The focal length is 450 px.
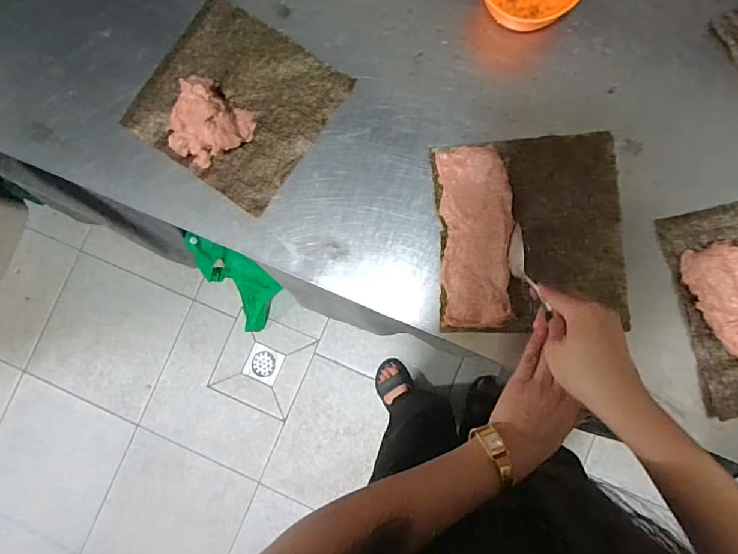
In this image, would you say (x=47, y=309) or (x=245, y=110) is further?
(x=47, y=309)

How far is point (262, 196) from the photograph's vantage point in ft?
1.588

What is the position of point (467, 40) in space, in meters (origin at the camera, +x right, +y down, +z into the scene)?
(0.107, -0.257, 0.485)

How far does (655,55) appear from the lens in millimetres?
469

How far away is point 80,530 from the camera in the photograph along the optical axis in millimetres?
1296

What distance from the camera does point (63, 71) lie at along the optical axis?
517 millimetres

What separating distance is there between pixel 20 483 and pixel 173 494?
0.484 m

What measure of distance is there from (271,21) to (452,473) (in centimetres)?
50.2

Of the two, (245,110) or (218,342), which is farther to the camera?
(218,342)

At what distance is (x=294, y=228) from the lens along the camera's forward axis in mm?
483

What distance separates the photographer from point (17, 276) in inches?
53.03

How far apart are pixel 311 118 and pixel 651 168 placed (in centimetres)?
35.8

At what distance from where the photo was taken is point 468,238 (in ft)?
1.498

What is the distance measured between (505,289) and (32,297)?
1444 millimetres

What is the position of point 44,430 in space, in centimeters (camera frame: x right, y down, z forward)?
(-96.1, 45.5, 132.3)

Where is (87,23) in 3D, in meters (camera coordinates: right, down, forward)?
(-0.325, -0.292, 0.514)

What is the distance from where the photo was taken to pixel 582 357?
33.7cm

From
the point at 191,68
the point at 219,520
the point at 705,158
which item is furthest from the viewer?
the point at 219,520

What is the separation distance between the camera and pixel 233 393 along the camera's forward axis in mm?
1305

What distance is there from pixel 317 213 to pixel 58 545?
1465mm

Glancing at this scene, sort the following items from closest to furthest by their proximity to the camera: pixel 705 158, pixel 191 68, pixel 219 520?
pixel 705 158, pixel 191 68, pixel 219 520

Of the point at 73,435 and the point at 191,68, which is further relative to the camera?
the point at 73,435

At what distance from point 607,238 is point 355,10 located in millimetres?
369
